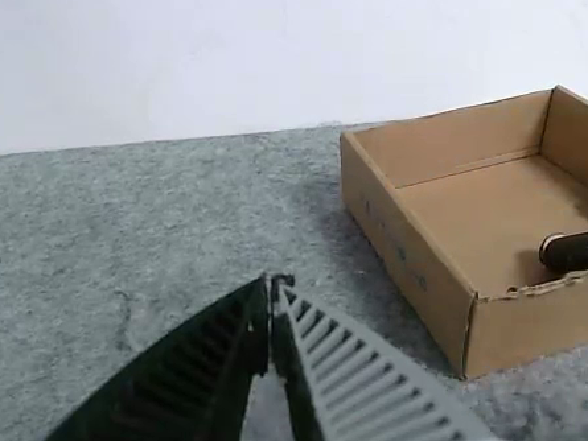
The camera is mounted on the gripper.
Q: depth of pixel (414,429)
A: Roughly 8.6 cm from the viewpoint.
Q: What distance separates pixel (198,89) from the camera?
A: The depth is 45.2 cm.
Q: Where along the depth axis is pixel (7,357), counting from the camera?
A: Roughly 29.4 cm.
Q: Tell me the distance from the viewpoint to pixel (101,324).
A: Roughly 30.8 cm from the viewpoint.
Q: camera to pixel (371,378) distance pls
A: Around 9.9 cm.
